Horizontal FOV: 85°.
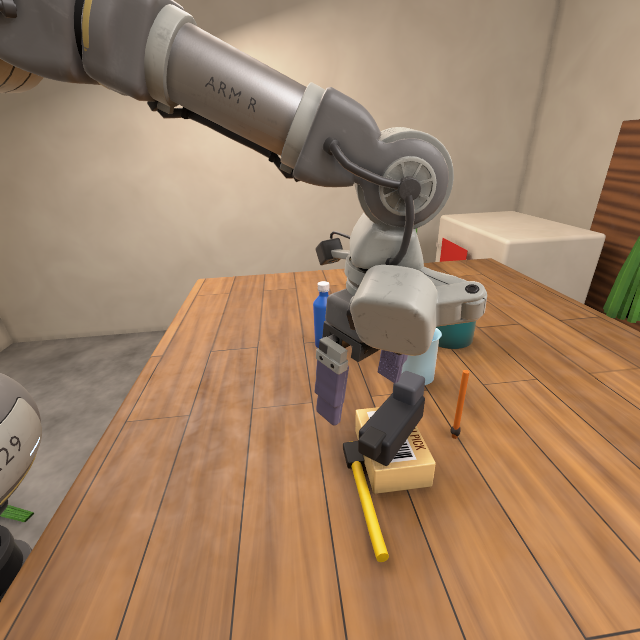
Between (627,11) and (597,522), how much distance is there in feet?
8.13

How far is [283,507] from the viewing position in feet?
1.62

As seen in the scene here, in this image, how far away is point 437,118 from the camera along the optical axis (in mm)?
2304

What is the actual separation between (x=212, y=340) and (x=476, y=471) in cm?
69.5

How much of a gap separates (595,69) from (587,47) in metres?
0.15

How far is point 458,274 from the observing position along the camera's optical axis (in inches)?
53.02

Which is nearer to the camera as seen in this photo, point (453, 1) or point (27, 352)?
point (453, 1)

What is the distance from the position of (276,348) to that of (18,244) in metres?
2.49

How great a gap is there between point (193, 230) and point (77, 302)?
1042mm

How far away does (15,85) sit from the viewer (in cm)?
26.8

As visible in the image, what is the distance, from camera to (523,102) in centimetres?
232.1

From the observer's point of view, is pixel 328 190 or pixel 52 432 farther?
pixel 328 190

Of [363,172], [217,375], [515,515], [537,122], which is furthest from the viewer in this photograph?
[537,122]

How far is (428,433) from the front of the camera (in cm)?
61.0

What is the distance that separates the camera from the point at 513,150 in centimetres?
244.7

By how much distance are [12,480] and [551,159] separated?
115.38 inches

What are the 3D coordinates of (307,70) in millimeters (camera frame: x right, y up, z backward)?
(-76, 1518, -2109)

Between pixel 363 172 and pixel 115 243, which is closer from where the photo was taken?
pixel 363 172

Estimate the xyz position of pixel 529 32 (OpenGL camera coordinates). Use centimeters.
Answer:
(130.1, 178.6, -215.3)

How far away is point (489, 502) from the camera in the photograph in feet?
1.60

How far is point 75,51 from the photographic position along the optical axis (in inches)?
8.65

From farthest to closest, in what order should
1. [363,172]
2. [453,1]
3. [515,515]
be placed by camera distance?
[453,1]
[515,515]
[363,172]

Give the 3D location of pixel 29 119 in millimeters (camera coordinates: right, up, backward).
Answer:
(-1725, 1191, -2059)
